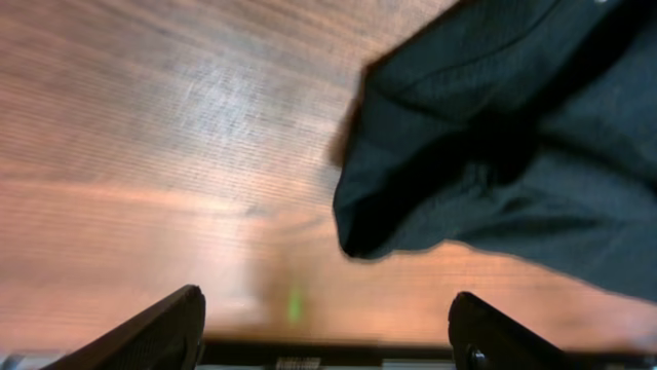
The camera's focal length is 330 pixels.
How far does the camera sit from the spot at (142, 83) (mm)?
127 mm

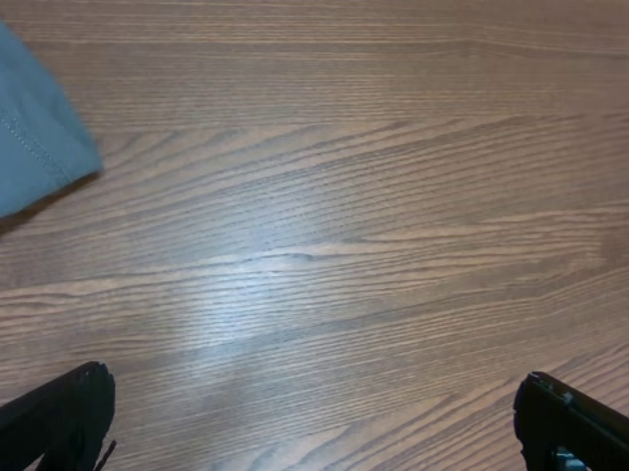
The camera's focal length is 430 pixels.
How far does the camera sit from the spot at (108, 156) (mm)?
363 mm

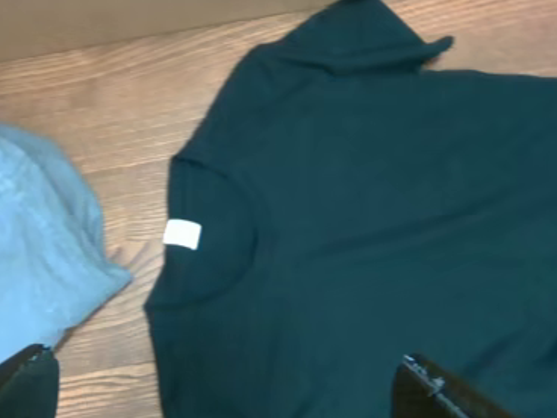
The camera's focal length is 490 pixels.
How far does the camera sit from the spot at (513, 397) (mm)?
504 mm

